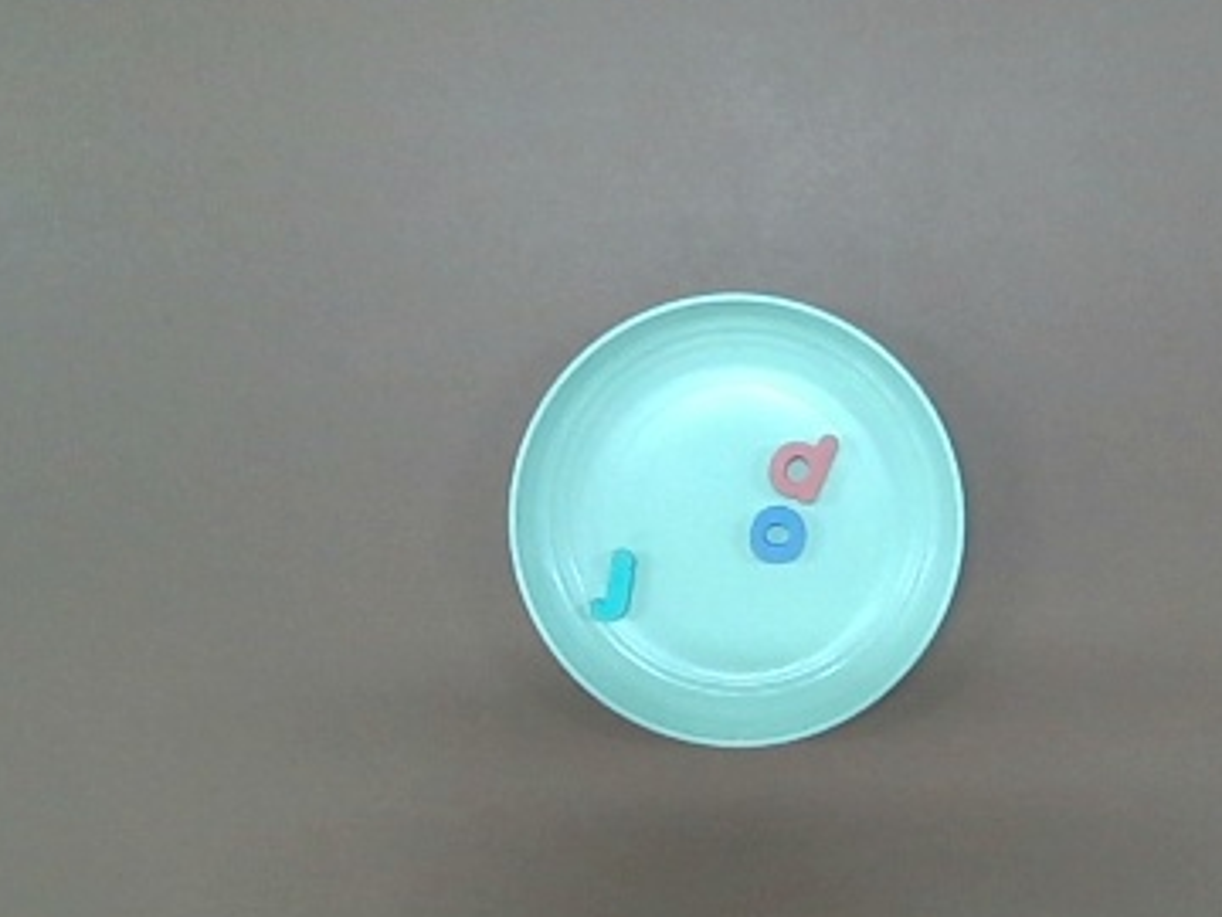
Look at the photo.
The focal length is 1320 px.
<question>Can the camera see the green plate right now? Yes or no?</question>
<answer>yes</answer>
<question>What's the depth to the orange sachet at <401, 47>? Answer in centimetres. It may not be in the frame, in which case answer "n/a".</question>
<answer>n/a</answer>
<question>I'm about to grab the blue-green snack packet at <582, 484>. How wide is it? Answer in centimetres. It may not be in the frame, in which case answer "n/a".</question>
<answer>n/a</answer>
